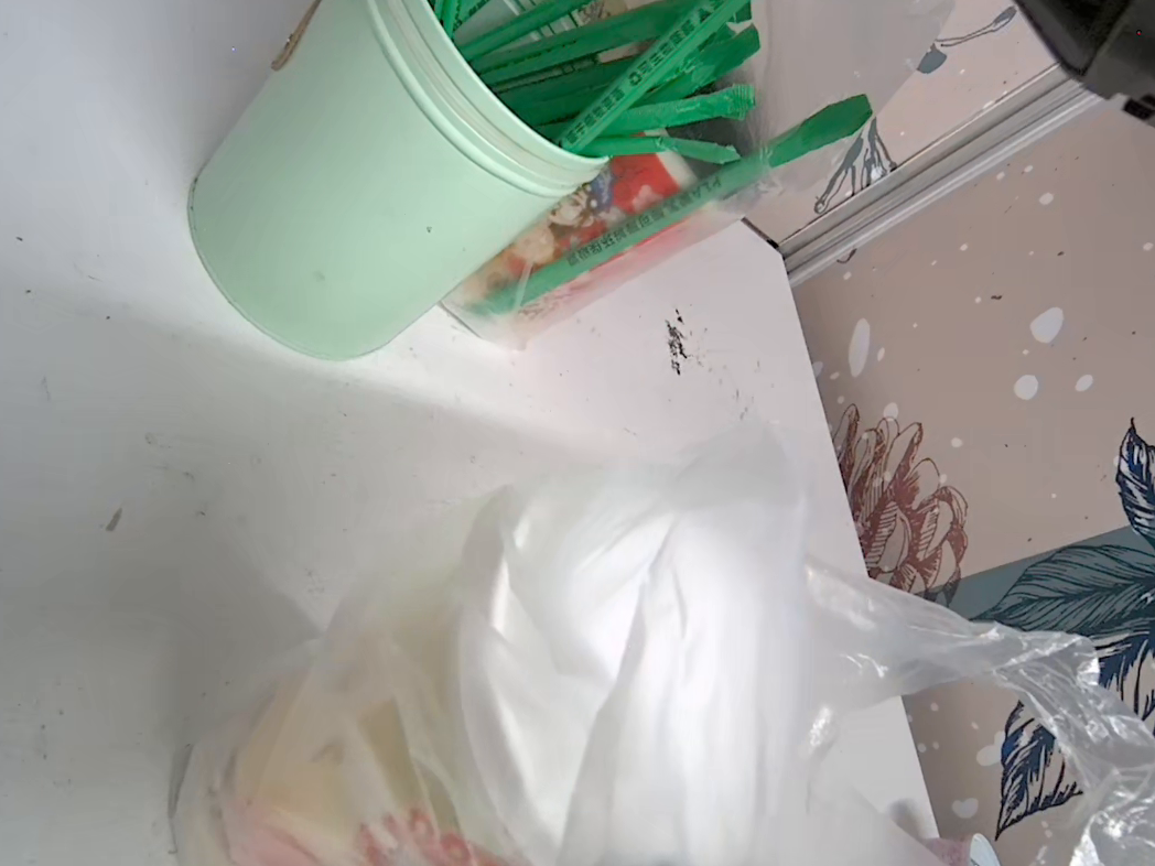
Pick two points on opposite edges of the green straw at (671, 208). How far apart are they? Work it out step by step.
Real size ≈ 21.9 cm
Opposite edges: (480, 309), (869, 105)
Size in pixels = sqrt((869 - 480)^2 + (309 - 105)^2) = 439 px
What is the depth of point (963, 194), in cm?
83.4
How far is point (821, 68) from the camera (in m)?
0.298
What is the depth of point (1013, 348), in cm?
76.3
